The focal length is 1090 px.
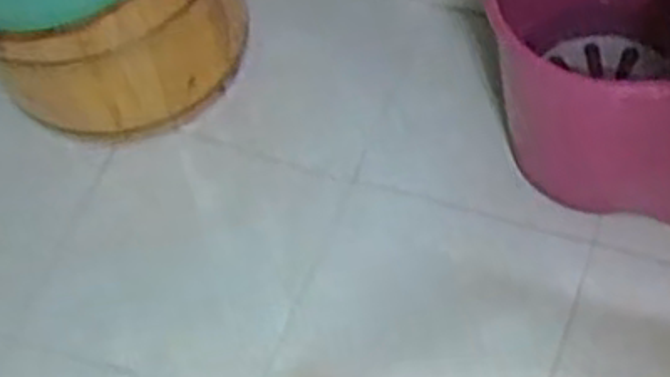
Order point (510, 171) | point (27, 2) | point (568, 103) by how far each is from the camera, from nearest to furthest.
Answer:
point (568, 103) → point (27, 2) → point (510, 171)

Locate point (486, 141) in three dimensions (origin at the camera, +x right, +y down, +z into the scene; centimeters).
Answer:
(17.9, -5.5, 127.6)

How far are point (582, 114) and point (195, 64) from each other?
0.48 m

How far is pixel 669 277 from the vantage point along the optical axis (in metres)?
1.17

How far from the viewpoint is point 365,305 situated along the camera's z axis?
4.014 ft

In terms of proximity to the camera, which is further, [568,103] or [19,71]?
[19,71]

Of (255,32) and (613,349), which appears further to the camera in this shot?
(255,32)

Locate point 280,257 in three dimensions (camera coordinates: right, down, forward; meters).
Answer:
(-0.060, 0.077, 1.252)

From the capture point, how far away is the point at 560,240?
122.4 cm

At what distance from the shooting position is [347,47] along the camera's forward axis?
1363mm

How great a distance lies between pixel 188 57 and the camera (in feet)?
4.20

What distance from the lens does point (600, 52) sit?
1.28 m

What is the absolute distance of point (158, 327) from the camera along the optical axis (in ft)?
4.12

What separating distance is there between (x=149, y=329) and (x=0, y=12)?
374 millimetres

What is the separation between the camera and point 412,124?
129.0 centimetres

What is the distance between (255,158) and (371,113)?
0.15m

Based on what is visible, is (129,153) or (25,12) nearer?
(25,12)

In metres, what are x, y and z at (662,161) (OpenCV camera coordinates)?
(0.331, -0.027, 1.071)

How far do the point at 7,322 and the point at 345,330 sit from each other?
0.37 metres

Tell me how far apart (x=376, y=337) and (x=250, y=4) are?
0.43m

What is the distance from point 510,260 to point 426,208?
0.377 ft

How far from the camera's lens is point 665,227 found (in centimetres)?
119.1

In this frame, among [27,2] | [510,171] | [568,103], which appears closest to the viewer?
[568,103]
